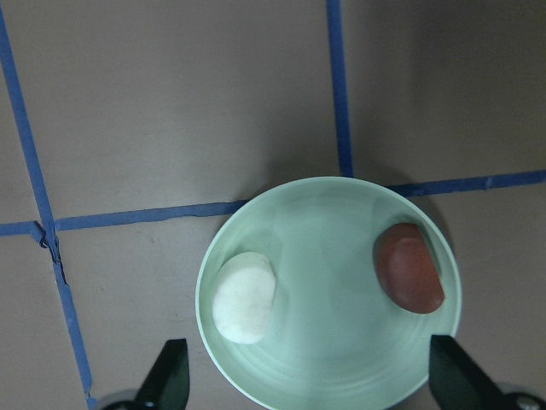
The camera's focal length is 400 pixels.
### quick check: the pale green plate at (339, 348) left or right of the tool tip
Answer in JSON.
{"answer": "right"}

